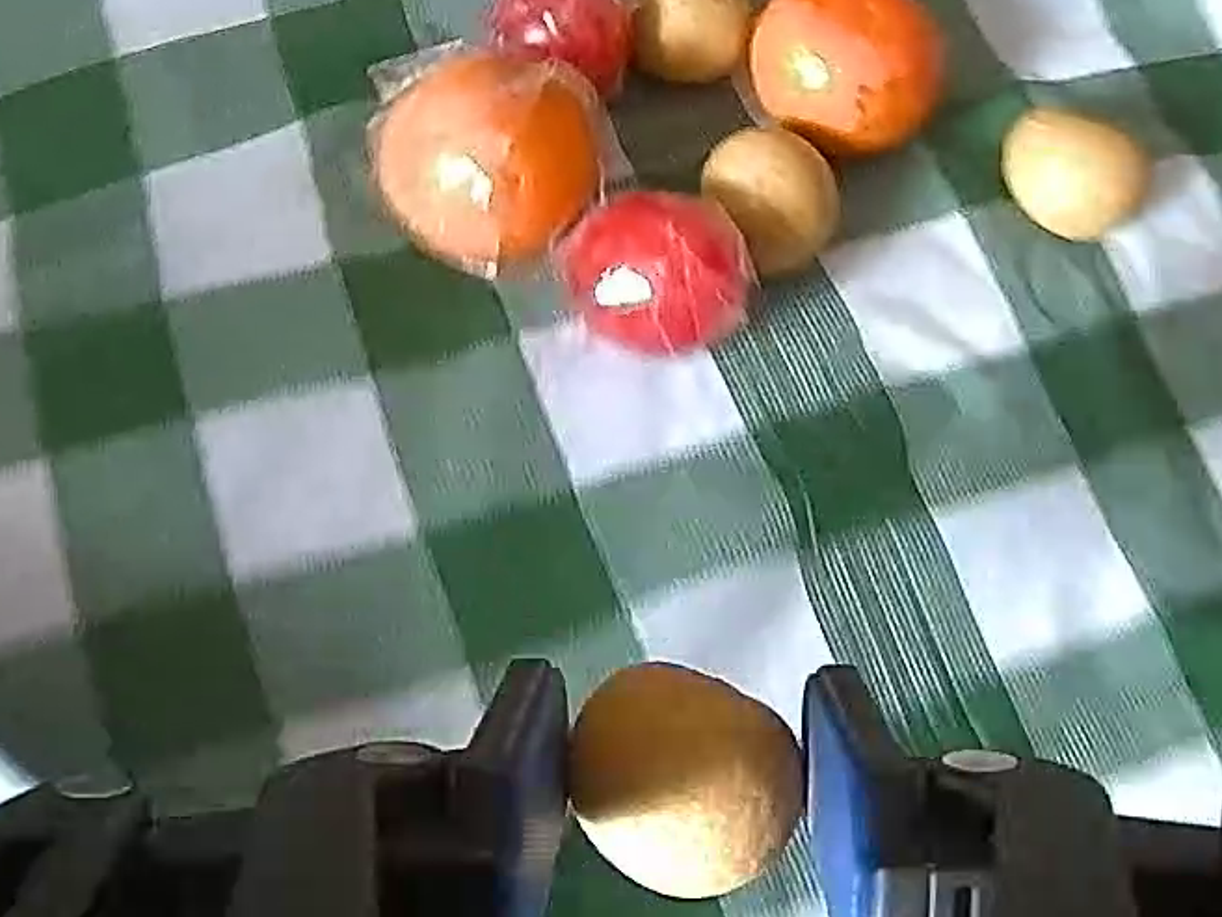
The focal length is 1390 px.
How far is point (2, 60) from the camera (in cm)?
25.2
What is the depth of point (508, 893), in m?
0.10
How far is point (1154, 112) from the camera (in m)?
0.29
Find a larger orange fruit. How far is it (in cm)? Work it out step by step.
Location: (488, 164)
Edge pixels: (408, 234), (570, 73)
Size in pixels = sqrt((570 - 408)**2 + (234 - 73)**2) = 228 px
Real size ~ 4.0 cm
Distance from the camera = focal length * real size / size in pixels = 1390 * 4.0 / 228 = 24.4 cm
